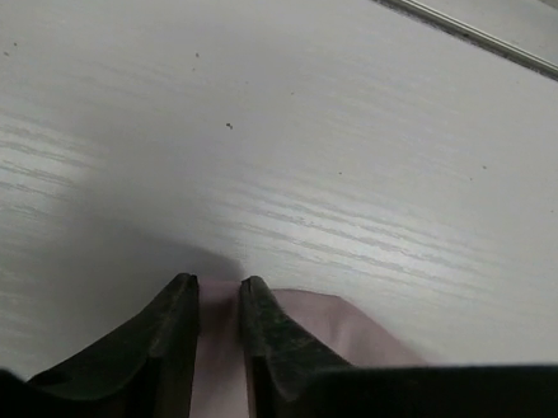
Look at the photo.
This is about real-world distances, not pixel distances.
**What is the Euclidean distance between point (346,101) and point (84,339)?**
approx. 10.5 centimeters

**I want to know how far point (483,290) is from the camera.**
approx. 17.3 centimeters

**How far back from the lens is point (385,215)?**
approx. 16.1 centimeters

**From this vantage point, how far off is point (84,339)?**
approx. 13.8 centimeters

**How far away from the viewer does point (346,101) sit?**
approx. 15.5 centimeters

**Is it point (111,393) or point (210,395) that's farther from the camera?**
point (210,395)

**Depth to point (347,62), please.**
approx. 15.3 centimeters

